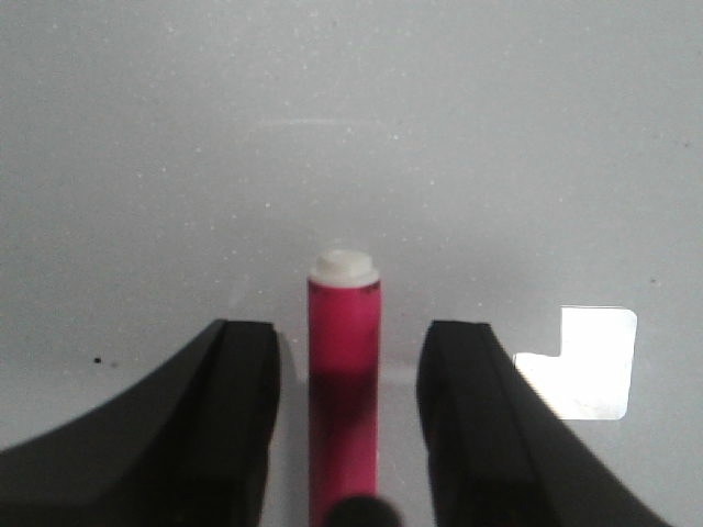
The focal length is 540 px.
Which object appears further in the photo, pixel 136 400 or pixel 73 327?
pixel 73 327

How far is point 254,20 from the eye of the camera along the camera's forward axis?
0.119 m

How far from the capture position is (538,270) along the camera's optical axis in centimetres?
12.8

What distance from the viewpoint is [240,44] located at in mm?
120

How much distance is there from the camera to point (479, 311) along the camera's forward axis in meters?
0.129

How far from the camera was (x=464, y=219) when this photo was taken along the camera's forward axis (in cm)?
12.6

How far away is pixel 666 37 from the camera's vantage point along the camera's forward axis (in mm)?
120

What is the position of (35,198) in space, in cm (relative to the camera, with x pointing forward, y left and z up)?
(12.5, 7.3, 0.9)

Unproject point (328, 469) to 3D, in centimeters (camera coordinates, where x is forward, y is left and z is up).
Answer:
(12.3, 0.5, -5.2)

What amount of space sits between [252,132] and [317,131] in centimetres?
1.5

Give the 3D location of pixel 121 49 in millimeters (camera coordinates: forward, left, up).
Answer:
(120, 51, 42)

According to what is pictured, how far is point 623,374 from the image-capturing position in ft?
0.433

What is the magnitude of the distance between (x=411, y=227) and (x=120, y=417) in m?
0.074

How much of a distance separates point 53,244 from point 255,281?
0.047 metres

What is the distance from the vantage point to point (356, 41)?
120 millimetres

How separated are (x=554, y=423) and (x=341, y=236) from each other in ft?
0.202

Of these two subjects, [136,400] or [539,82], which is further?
[539,82]

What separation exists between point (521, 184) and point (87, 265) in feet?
0.337

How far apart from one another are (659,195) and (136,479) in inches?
4.75

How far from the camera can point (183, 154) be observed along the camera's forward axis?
0.405 feet

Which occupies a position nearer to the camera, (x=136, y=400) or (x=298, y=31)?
(x=136, y=400)
